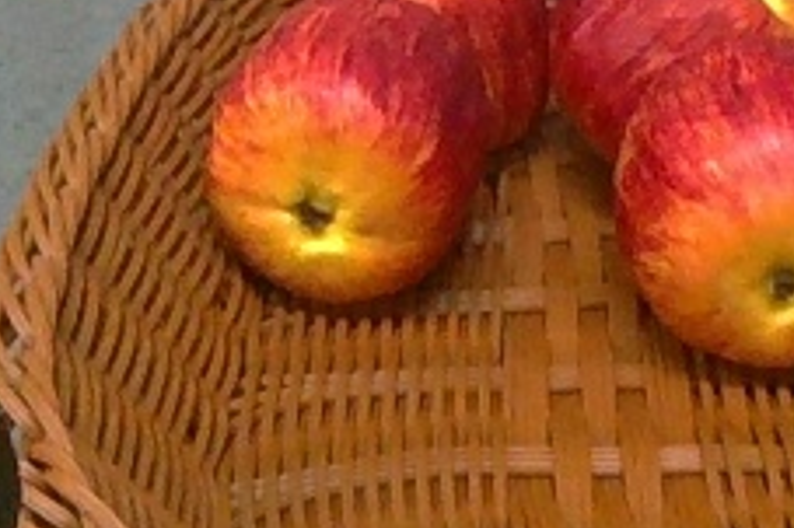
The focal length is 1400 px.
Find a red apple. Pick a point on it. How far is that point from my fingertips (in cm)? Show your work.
Where the fingertips would meet: pixel (575, 431), depth ~ 10.2 cm
Red apple: pixel (351, 117), depth ~ 30.2 cm
Forward = object depth - fingertip depth = 30.2 - 10.2 = 20.0 cm
Right of the fingertips ~ -3.1 cm
Down from the fingertips ~ -2.6 cm
Straight-line distance = sqrt(forward**2 + right**2 + down**2) = sqrt(20.0**2 + (-3.1)**2 + (-2.6)**2) = 20.4 cm
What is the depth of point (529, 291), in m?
0.343
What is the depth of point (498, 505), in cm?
27.8
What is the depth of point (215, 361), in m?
0.306
